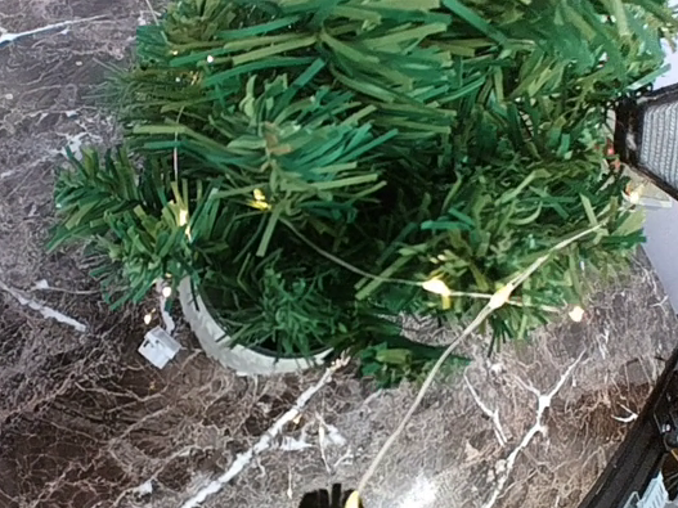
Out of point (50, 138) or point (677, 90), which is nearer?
point (677, 90)

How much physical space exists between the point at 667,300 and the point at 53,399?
0.786 m

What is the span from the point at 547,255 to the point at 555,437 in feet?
1.119

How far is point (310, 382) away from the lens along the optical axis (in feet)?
0.927

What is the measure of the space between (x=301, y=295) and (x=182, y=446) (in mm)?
172

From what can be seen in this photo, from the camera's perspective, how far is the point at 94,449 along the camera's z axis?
0.206 m

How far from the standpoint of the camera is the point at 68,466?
195mm

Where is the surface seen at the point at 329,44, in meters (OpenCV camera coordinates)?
(-0.001, -0.036, 0.071)

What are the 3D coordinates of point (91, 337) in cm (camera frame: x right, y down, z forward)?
(-14.8, 4.9, 23.4)

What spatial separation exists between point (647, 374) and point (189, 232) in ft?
1.925

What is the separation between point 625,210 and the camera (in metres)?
0.105

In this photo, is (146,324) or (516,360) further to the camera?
(516,360)

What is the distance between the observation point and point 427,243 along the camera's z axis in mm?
91

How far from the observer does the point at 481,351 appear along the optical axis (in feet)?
1.170

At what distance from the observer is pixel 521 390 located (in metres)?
0.358

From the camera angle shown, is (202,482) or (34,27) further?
(34,27)

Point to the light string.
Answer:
[495,296]

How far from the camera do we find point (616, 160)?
104mm
